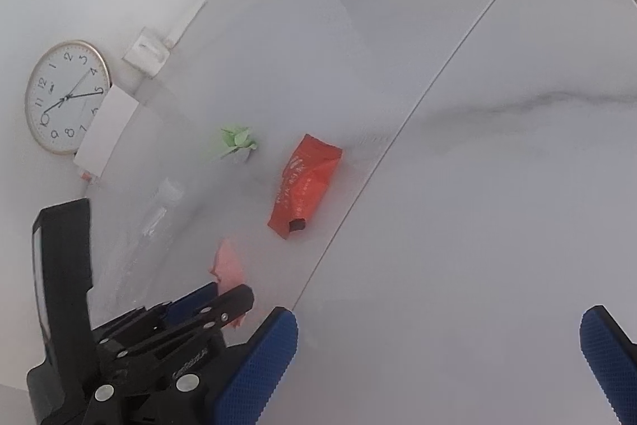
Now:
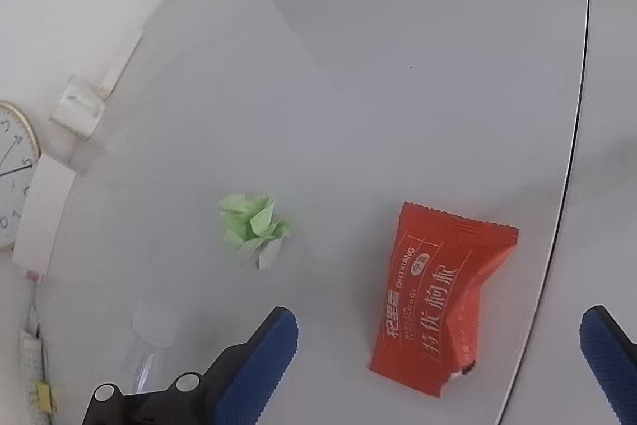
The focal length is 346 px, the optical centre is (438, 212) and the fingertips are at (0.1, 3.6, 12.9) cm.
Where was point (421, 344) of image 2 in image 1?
[283, 205]
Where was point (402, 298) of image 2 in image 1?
[283, 181]
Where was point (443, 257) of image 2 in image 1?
[306, 161]
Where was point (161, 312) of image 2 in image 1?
[176, 183]
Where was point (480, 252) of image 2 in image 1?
[323, 160]
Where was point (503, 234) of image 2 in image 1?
[337, 152]
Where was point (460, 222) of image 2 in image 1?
[322, 145]
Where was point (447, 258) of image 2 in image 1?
[308, 162]
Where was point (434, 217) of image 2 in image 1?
[312, 141]
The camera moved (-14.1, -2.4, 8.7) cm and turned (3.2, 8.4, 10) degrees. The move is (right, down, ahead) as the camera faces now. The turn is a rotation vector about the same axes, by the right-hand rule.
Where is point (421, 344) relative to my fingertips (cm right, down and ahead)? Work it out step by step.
In image 1: (283, 205)
Lens distortion: too large to triangulate
Depth by eye ≈ 13.6 cm
Right of the camera ≈ -0.7 cm
Down from the camera ≈ 5.5 cm
Offset = (right, down, depth) - fingertips = (-0.7, 5.5, 13.6) - (0.1, 3.6, 12.9) = (-0.8, 1.9, 0.7) cm
If I closed now, would that point be between the fingertips? no
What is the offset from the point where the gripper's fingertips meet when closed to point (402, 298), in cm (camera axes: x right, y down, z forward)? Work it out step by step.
In image 1: (283, 181)
Lens distortion: too large to triangulate
Depth by eye ≈ 14.3 cm
Right of the camera = (x - centre x) * depth / focal length = (402 - 438) * 14.3 / 346 = -1.5 cm
Down from the camera = (y - centre y) * depth / focal length = (298 - 212) * 14.3 / 346 = 3.6 cm
Offset = (right, down, depth) - fingertips = (-1.5, 3.6, 14.3) - (0.1, 3.6, 12.9) = (-1.6, 0.0, 1.4) cm
If I closed now, would that point be between the fingertips? maybe
